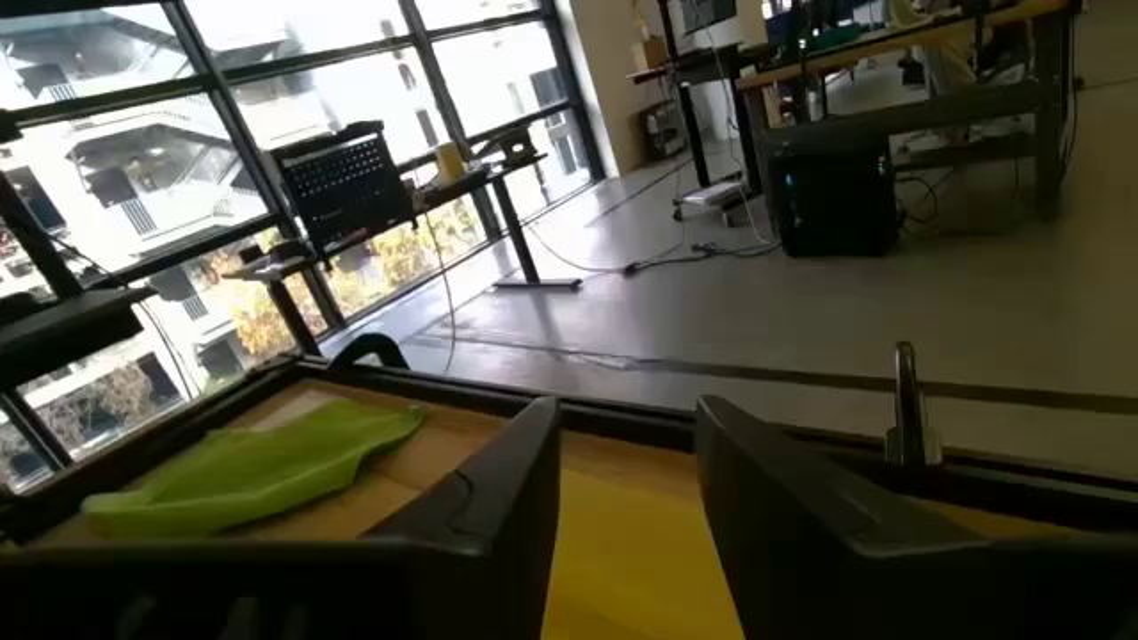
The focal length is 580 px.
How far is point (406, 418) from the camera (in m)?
0.53
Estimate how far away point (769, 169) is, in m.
2.83
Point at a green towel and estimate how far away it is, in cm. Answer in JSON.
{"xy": [246, 473], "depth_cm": 51.9}
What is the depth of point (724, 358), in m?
2.18
